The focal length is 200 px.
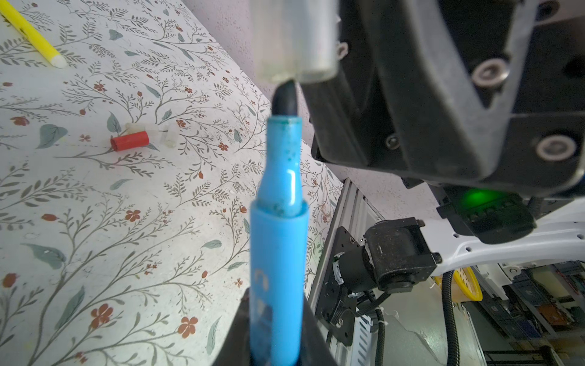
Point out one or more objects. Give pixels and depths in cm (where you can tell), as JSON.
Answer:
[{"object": "clear cap", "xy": [294, 37]}, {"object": "blue pen", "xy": [278, 221]}, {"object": "red cap", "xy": [129, 142], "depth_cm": 25.4}]

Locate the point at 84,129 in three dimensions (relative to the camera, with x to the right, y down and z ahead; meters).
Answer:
(-0.224, -0.056, 0.241)

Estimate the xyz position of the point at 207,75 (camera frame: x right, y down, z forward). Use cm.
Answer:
(-14.8, -21.5, 45.0)

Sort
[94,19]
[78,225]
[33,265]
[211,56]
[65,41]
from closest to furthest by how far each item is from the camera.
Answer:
[33,265]
[78,225]
[65,41]
[94,19]
[211,56]

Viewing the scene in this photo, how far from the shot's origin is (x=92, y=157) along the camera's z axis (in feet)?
0.759

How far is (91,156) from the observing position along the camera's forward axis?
23.1cm

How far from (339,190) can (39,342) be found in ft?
1.765

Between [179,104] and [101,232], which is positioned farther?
[179,104]

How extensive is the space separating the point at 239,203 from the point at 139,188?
0.133 meters

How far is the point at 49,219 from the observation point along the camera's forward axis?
0.184 metres

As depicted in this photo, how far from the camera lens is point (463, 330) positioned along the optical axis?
0.578 meters

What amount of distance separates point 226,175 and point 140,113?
5.83 inches

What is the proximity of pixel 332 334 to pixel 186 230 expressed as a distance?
0.252 m

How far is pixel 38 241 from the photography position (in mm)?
173

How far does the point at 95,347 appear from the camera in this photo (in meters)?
0.163

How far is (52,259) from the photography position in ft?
0.568

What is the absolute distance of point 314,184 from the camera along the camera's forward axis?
0.489 meters

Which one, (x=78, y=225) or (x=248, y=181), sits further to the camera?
(x=248, y=181)
